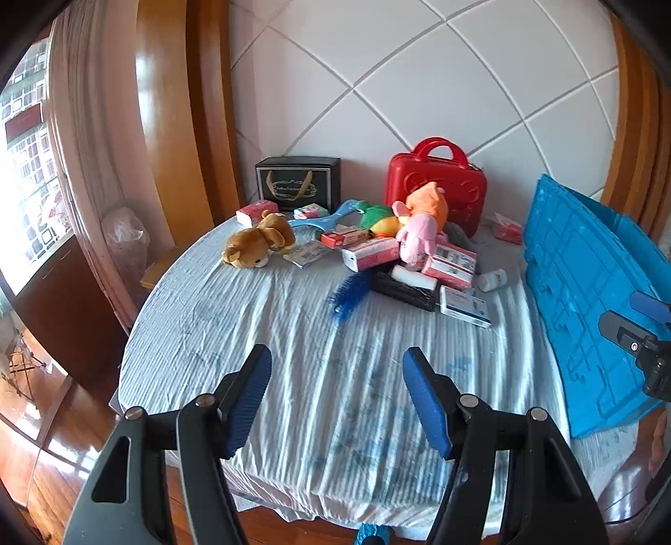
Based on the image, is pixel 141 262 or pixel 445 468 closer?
pixel 445 468

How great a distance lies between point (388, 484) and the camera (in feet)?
0.909

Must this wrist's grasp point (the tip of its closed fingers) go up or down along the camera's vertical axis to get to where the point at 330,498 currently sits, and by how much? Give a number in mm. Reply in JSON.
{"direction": "down", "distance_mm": 264}

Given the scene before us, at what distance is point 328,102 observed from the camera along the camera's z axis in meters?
0.713

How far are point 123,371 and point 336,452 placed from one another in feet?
1.533

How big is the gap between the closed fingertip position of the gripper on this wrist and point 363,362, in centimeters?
33.1

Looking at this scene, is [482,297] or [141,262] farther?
[141,262]

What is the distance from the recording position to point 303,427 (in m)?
0.349

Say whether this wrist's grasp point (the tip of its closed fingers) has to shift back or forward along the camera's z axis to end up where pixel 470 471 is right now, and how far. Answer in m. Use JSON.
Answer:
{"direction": "back", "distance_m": 0.085}

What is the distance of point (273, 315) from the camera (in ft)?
1.722

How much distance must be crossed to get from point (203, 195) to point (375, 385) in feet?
2.983

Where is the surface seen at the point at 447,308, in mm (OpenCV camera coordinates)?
(226, 51, 481)

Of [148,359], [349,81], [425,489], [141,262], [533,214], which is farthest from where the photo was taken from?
[141,262]

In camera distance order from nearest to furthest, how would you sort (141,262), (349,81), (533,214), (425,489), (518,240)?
(425,489), (533,214), (349,81), (518,240), (141,262)

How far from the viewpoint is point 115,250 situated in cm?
99.9

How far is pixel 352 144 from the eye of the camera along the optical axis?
0.796m

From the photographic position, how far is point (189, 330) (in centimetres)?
48.6

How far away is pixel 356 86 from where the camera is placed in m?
0.657

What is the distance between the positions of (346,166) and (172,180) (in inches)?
27.93

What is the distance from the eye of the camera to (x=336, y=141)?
2.627 ft

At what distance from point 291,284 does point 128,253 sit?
112.9cm

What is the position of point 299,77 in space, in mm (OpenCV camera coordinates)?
(-121, -697, 663)

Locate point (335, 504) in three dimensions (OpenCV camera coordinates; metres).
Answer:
(0.001, 0.314, 0.266)

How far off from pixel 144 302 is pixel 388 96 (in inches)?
68.16

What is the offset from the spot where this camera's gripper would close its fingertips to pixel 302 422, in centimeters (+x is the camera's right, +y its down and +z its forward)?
(-4.9, 18.0, 22.4)

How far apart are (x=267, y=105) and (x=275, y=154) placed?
0.200 meters

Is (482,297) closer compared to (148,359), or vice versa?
(148,359)
